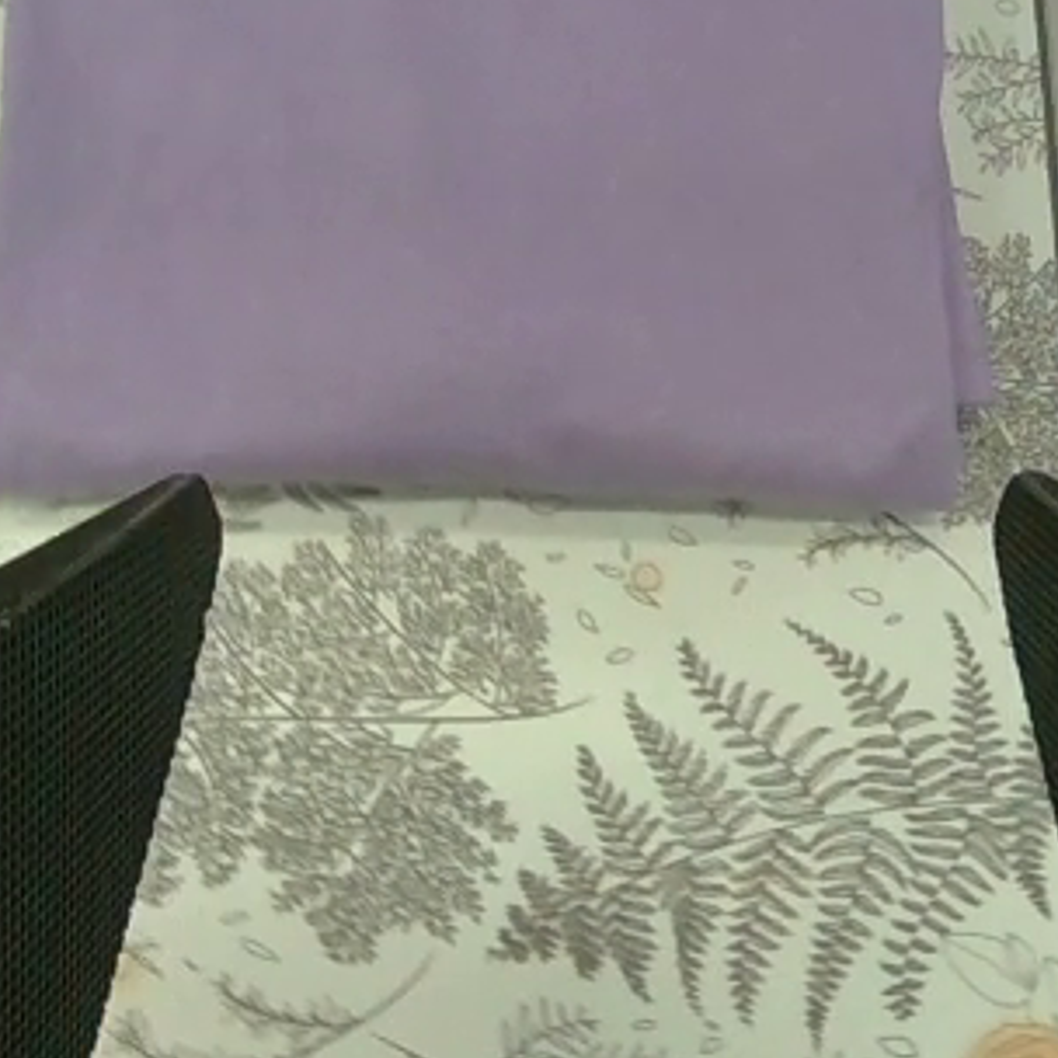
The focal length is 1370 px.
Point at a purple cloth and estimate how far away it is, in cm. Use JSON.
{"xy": [471, 123], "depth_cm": 39.1}
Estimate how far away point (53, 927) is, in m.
0.105
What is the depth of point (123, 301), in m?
0.366
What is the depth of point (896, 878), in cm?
34.4
